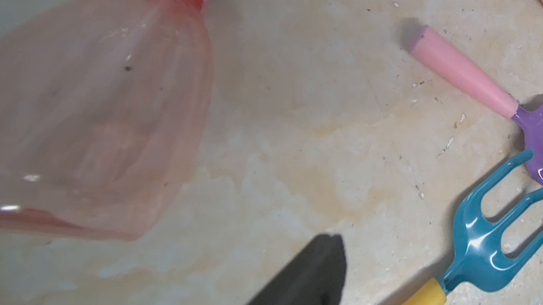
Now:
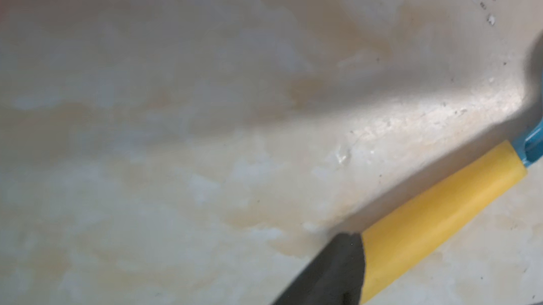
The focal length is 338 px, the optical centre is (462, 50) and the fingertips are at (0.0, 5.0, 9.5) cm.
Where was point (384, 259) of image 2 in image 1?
out of view
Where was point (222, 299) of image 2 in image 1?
out of view
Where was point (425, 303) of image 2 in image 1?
out of view
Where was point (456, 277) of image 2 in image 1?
out of view
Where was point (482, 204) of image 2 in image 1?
out of view
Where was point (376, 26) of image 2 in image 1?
[354, 203]
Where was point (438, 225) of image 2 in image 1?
out of view
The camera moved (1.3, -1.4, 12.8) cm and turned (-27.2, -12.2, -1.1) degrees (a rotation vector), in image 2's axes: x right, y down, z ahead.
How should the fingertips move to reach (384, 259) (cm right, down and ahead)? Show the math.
Same point in image 1: out of view, so can't triangulate
Estimated depth ≈ 14.7 cm
Right of the camera ≈ -3.4 cm
Down from the camera ≈ 8.5 cm
Offset = (right, down, depth) - fingertips = (-3.4, 8.5, 14.7) - (0.0, 5.0, 9.5) = (-3.4, 3.5, 5.2) cm
Is that point where the fingertips would close? no
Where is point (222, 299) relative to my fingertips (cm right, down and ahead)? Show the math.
Same point in image 1: out of view, so can't triangulate
Estimated depth ≈ 15.3 cm
Right of the camera ≈ -11.0 cm
Down from the camera ≈ 10.5 cm
Offset = (right, down, depth) - fingertips = (-11.0, 10.5, 15.3) - (0.0, 5.0, 9.5) = (-11.0, 5.5, 5.8) cm
Is that point where the fingertips would close? no
